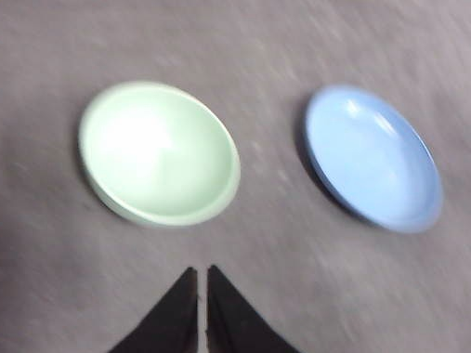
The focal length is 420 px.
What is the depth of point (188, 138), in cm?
40.8
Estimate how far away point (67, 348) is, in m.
0.304
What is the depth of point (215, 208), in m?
0.348
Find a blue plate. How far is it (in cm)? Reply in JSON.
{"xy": [372, 161], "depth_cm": 54.2}
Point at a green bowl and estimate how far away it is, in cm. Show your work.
Position in the image: (160, 156)
Opposite edges: (81, 153), (237, 153)
Size in the image = 237 - 81 = 156 px
Actual size ≈ 13.9 cm
Depth = focal length × actual size / size in the image = 420 × 13.9 / 156 = 37.4 cm
